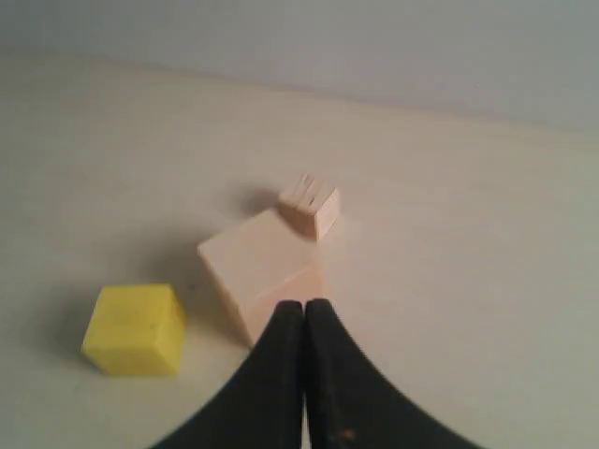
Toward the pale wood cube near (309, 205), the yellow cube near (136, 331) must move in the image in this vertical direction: up.
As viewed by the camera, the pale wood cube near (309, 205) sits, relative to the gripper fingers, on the right.
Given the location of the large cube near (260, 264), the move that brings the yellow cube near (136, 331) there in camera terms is 9.8 centimetres to the right, 5.2 centimetres up and 1.4 centimetres forward.
